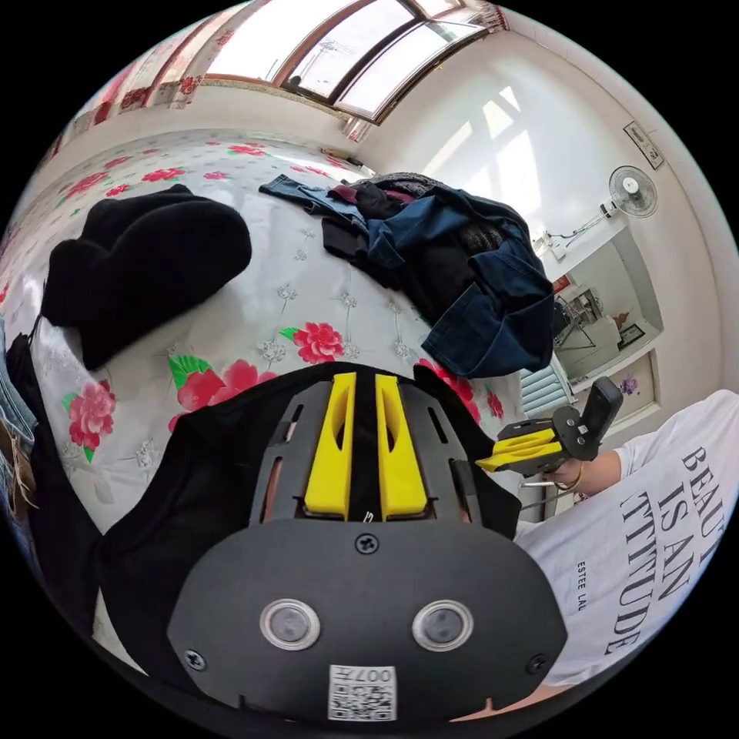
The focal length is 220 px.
Judging by eye, the surface at (202, 396) is 203 millimeters from the camera.
The depth of the surface at (188, 470) exceeds that of the surface at (335, 492) by 79 millimeters.
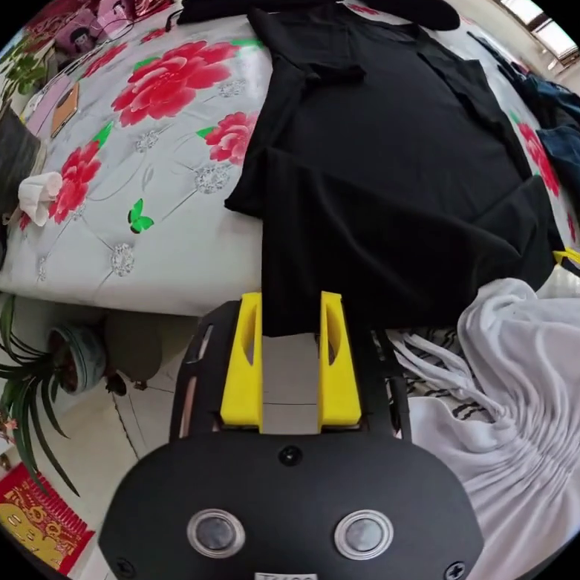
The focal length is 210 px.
Judging by eye, the surface at (301, 133) is 193 millimeters from the camera.
